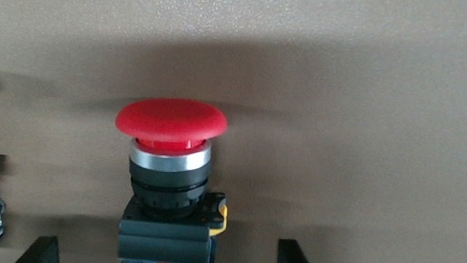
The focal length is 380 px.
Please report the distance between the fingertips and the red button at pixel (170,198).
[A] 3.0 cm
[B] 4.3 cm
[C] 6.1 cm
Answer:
B
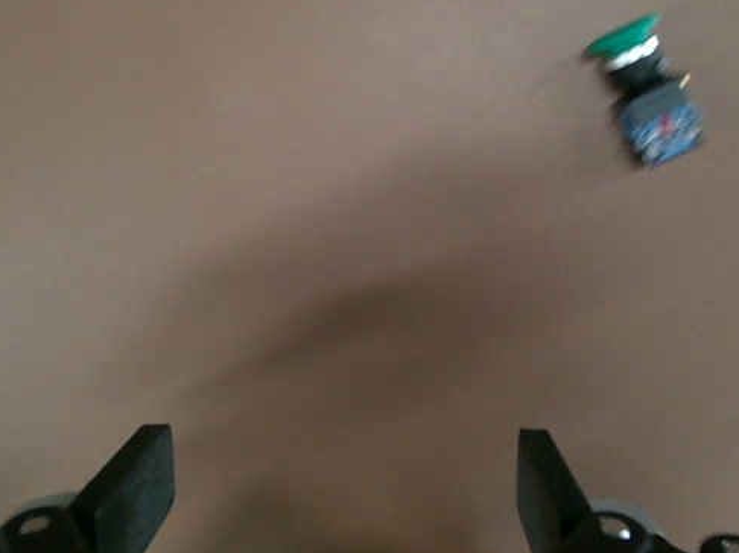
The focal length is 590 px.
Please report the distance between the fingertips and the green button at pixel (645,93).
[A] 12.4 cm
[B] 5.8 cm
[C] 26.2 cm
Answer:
C
